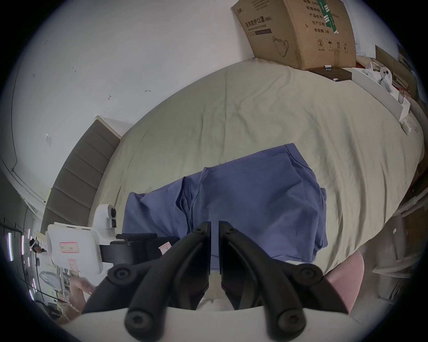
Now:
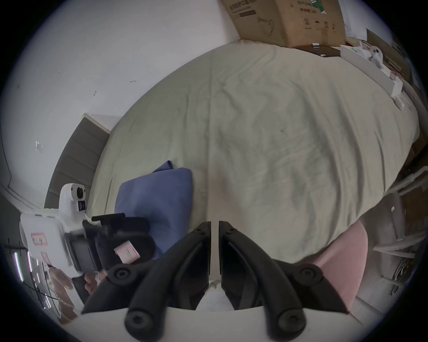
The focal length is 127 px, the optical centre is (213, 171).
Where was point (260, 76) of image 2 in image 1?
[275, 102]
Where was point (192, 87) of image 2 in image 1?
[207, 106]
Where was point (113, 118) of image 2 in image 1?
[125, 125]
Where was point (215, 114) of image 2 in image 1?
[230, 139]
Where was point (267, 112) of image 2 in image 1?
[281, 142]
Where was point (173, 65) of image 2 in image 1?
[188, 78]
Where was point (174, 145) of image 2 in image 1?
[187, 166]
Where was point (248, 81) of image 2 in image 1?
[263, 107]
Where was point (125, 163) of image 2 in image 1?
[135, 174]
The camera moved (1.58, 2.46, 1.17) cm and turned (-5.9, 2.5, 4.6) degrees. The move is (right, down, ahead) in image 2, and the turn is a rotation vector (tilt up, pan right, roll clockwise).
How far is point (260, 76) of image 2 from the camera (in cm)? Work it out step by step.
In image 1: (275, 102)
Lens distortion: too large to triangulate
Depth: about 28.0 cm
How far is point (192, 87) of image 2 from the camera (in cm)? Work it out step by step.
In image 1: (207, 106)
Lens distortion: too large to triangulate
Depth: about 41.8 cm
